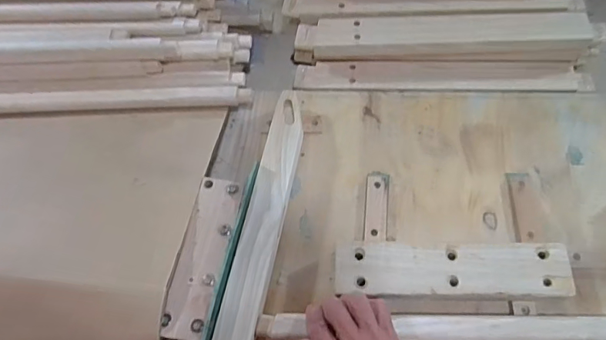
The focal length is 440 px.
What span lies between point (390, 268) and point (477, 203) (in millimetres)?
152

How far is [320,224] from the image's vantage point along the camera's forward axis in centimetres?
55.7

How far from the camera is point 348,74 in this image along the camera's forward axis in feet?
2.07

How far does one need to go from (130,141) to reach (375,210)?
312 mm

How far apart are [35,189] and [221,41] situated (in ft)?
0.93

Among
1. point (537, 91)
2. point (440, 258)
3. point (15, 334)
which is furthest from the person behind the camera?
point (537, 91)

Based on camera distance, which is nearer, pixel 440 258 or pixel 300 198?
pixel 440 258

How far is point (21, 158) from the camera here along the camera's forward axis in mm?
567

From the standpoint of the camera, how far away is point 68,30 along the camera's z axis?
604mm

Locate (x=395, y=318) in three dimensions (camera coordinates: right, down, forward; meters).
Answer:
(0.102, 0.158, 0.482)

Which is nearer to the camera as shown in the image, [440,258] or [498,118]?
[440,258]

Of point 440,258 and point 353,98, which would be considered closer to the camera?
point 440,258

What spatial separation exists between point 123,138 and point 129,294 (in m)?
0.18

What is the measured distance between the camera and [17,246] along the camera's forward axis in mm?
545

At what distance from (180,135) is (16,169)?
7.52 inches

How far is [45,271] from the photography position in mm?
538

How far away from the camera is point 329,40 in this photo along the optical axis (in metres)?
0.59

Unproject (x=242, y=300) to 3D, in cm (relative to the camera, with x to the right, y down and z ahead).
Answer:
(-6.1, 13.7, 49.1)

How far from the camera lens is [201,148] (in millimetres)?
559

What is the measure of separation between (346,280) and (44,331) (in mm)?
335

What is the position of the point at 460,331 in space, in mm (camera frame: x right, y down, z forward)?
(166, 167, 460)

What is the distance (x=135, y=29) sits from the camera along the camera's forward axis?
1.940 feet

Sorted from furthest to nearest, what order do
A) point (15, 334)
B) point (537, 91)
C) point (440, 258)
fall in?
1. point (537, 91)
2. point (15, 334)
3. point (440, 258)
